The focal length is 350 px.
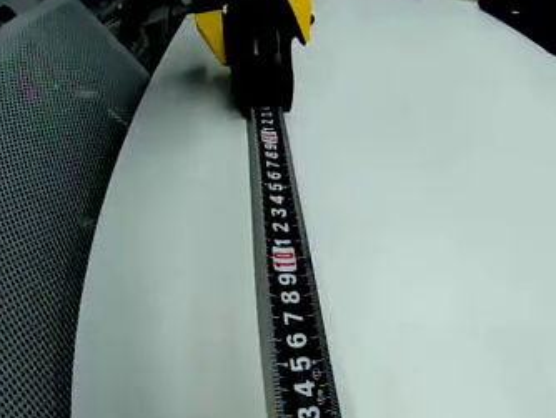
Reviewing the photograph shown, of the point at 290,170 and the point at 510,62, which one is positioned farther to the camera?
the point at 510,62

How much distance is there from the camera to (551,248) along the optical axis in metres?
0.158

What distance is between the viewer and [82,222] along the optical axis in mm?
234

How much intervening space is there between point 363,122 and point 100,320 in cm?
20.9

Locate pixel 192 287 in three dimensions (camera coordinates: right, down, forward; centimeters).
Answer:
(-4.3, 3.7, 16.9)

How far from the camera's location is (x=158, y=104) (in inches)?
11.90

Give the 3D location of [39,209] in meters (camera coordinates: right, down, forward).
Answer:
(-0.163, -0.010, 0.203)

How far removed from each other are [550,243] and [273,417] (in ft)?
0.587

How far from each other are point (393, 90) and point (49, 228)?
0.906ft

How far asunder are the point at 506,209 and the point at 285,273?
0.138 metres

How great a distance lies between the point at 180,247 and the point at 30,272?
101 millimetres

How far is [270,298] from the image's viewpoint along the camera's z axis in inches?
5.87

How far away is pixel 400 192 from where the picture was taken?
7.65 inches

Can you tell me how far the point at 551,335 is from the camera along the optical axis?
0.413 feet

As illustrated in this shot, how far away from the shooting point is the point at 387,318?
14.6 cm

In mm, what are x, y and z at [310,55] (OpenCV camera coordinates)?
(27, -154, 327)

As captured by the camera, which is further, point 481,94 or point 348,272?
point 481,94

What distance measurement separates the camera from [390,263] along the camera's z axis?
0.538 feet

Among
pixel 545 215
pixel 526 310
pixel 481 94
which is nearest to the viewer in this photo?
pixel 526 310

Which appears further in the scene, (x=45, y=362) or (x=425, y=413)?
(x=45, y=362)

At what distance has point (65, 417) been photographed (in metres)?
0.143

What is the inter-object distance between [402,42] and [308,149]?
0.220 metres

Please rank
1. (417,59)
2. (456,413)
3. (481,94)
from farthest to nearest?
(417,59) → (481,94) → (456,413)
